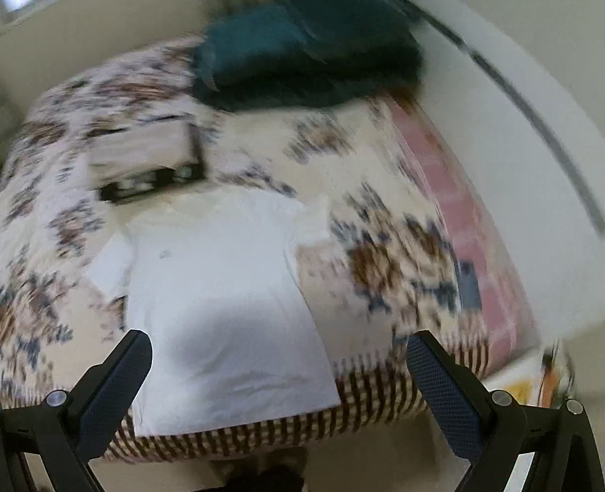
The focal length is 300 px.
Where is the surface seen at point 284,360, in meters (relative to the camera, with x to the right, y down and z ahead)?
(-0.046, 0.317, 0.793)

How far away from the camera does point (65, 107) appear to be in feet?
4.06

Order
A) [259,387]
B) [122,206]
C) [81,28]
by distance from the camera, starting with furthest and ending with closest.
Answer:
[81,28] > [122,206] > [259,387]

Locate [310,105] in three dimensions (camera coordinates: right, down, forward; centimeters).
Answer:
(4.2, -57.7, 114.9)

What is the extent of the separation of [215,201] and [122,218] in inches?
14.14

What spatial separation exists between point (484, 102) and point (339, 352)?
1.05 m

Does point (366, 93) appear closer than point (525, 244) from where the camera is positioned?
No

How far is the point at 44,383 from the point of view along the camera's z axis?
65.8 cm

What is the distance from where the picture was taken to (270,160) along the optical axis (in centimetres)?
110.0

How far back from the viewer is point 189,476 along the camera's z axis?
41.82 inches

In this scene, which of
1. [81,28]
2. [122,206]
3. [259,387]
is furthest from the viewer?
[81,28]

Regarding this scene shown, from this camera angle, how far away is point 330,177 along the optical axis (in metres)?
1.08

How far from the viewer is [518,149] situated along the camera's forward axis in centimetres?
83.5

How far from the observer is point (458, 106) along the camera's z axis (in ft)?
3.47

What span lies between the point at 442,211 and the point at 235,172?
791 millimetres

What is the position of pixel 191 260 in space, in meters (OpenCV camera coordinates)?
(-0.348, 0.045, 0.907)

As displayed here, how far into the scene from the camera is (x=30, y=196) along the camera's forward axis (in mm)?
974

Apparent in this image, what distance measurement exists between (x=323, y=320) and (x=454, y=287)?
1.556ft

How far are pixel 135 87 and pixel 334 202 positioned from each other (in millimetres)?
1245

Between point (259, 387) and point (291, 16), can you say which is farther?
point (291, 16)

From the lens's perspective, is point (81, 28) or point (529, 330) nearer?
point (529, 330)

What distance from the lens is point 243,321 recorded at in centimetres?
83.3

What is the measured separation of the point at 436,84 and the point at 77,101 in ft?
6.31
